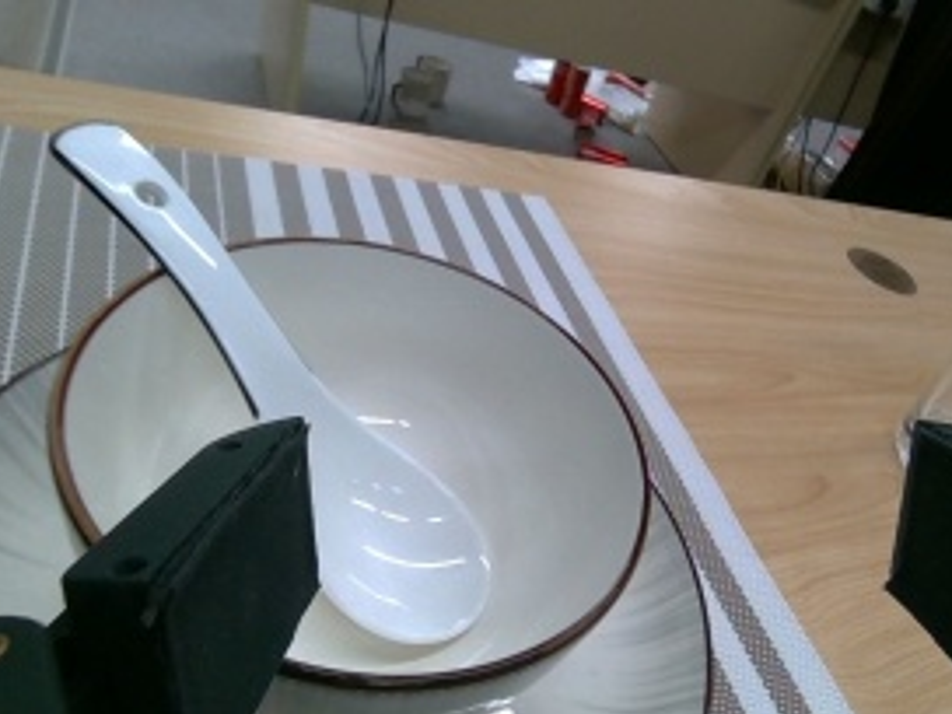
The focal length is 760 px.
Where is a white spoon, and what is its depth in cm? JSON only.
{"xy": [400, 561], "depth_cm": 18.2}
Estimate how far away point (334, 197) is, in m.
0.338
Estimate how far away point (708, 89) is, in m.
1.783
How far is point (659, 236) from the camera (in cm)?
41.4
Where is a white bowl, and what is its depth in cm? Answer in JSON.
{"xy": [453, 369], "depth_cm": 19.6}
